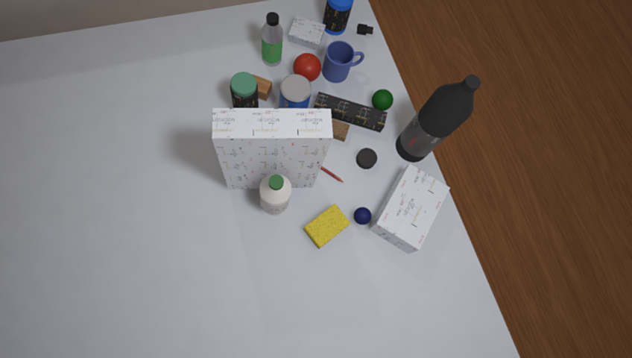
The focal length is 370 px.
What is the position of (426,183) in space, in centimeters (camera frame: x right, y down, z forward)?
(26.1, 1.1, 88.1)

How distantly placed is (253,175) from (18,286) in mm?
532

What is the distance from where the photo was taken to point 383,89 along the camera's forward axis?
97.1cm

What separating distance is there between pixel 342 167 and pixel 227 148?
1.201ft

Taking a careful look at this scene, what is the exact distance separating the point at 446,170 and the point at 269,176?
4.903ft

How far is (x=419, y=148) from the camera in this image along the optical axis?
894 millimetres

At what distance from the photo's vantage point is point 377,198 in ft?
3.054

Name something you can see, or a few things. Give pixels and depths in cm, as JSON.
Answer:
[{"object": "bottle", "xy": [437, 118], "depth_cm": 76.8}, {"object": "ball", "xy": [362, 215], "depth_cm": 86.8}, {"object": "sponge", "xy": [326, 226], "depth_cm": 86.1}, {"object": "box", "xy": [409, 209], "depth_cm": 85.6}]

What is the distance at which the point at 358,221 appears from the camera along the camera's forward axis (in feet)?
2.872

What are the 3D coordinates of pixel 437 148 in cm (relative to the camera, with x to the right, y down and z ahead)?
(67.1, -17.1, 207.4)

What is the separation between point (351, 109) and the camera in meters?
0.957

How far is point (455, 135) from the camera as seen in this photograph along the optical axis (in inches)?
83.24

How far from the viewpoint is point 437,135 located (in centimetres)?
81.7

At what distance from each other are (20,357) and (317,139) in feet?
2.364

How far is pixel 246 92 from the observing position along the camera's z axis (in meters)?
0.847

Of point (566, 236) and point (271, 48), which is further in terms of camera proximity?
point (566, 236)

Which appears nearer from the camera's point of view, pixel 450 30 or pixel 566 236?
pixel 566 236

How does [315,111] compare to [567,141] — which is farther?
[567,141]
